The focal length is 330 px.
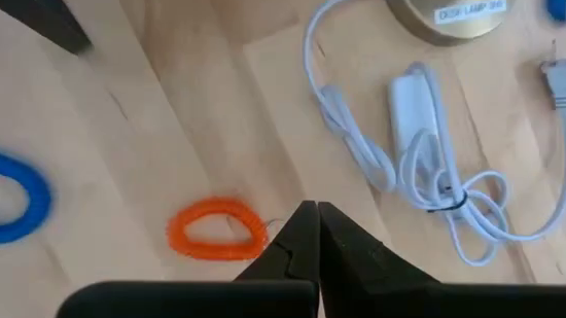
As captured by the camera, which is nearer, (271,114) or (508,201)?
(271,114)

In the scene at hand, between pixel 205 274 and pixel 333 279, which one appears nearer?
pixel 333 279

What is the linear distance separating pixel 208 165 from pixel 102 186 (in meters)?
0.060

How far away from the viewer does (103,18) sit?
0.184m

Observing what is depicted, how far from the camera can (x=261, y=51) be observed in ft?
0.664

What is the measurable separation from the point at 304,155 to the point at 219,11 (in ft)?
0.328

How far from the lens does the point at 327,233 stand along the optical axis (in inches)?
3.27

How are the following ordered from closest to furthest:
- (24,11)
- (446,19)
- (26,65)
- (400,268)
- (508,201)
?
(400,268)
(24,11)
(26,65)
(446,19)
(508,201)

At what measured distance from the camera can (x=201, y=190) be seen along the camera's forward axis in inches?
7.89

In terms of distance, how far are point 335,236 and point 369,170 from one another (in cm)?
12.6

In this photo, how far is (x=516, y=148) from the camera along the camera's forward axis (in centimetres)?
24.4

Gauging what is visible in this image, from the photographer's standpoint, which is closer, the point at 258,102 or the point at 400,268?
the point at 400,268

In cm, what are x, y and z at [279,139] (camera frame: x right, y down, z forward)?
(-0.2, -1.2, 20.8)

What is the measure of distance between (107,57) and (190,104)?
5.1 cm

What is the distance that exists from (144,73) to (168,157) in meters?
0.050

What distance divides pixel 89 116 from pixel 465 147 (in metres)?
0.243

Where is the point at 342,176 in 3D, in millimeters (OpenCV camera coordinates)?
(39, 11, 218)

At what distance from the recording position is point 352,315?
0.066 m

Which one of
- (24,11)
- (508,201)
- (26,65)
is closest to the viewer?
(24,11)

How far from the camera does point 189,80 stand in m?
0.195

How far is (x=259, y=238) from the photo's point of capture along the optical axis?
0.206 metres

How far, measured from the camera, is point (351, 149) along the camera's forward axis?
0.202 metres

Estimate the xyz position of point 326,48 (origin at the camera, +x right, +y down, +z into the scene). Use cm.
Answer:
(2.8, -7.0, 21.1)
